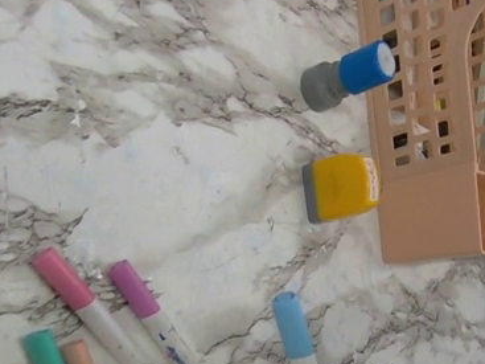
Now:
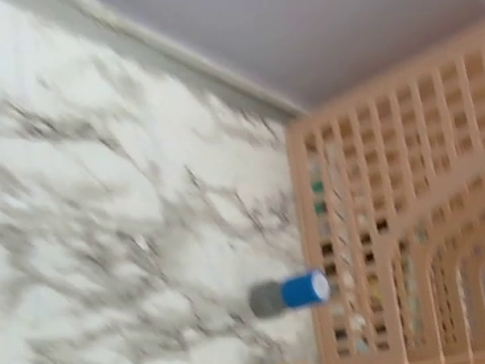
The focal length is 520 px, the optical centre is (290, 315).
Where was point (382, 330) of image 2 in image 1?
[449, 131]
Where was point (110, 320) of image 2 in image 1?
[144, 64]
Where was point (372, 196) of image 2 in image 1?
out of view
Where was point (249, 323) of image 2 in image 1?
[299, 110]
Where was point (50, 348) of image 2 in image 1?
[75, 77]
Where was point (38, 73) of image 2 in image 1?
out of view
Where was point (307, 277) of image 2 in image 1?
[370, 50]
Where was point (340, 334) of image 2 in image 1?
[399, 140]
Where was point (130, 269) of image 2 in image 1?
[166, 10]
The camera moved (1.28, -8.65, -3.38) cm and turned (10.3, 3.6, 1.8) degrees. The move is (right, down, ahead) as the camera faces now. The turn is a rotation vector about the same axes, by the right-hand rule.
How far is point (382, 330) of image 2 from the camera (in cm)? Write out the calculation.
In image 1: (449, 131)
Lens distortion: small
Without the rotation = (449, 131) rotated by (-10.3, -3.6, -1.8) degrees = (403, 229)
Shift in y = 229 - 330 = -101 px
Pixels from centre = 229 - 315 = -86 px
Depth = (focal length × move down - pixels from centre × move ahead) / shift = (520 × (-8.65) - (-86) × (-3.38)) / (-101) = (-4498 - 290.68) / (-101) = -4788.68 / (-101) = 47.4 cm
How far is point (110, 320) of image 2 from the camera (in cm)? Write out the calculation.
In image 1: (144, 64)
Lens distortion: small
Without the rotation = (144, 64) rotated by (-10.3, -3.6, -1.8) degrees = (113, 172)
Shift in y = 172 - 320 = -148 px
Pixels from centre = 172 - 315 = -143 px
Depth = (focal length × move down - pixels from centre × move ahead) / shift = (520 × (-8.65) - (-143) × (-3.38)) / (-148) = (-4498 - 483.34) / (-148) = -4981.34 / (-148) = 33.7 cm
